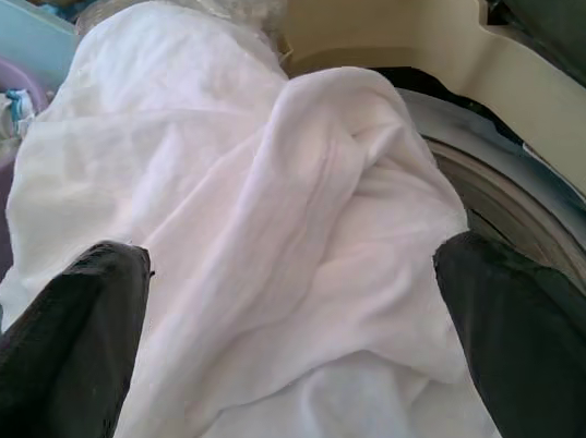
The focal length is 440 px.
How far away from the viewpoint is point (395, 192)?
0.618 ft

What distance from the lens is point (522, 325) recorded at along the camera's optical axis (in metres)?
0.074

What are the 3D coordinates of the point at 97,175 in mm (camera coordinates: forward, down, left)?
(196, -20, 89)

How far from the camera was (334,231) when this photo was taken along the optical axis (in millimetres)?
173

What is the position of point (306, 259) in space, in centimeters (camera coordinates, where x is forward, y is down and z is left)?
(16.1, 1.5, -0.5)

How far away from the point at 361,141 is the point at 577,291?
0.125 metres

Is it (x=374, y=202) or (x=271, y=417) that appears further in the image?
(x=374, y=202)

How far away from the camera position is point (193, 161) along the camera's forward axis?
18.2 centimetres

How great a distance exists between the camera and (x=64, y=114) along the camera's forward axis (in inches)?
8.97

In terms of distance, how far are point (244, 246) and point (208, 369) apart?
1.63 inches

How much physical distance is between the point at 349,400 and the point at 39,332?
0.360 feet

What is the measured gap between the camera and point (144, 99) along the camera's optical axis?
0.215 m

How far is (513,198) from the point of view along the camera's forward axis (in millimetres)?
506

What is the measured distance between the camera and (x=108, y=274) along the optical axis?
0.076 meters

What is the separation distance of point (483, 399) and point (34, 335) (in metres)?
0.081

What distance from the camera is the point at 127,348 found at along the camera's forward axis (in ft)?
0.275

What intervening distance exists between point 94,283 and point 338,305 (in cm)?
9.9

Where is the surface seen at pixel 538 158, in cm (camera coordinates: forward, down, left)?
(47.4, -6.3, -25.6)

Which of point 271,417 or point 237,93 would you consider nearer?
point 271,417

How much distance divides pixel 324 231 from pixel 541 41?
14.62 inches

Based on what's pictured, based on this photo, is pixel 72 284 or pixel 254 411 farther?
pixel 254 411

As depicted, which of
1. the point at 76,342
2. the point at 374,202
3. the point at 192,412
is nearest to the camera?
the point at 76,342

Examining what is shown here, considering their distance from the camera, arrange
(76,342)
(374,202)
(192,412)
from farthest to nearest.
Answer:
(374,202) > (192,412) > (76,342)
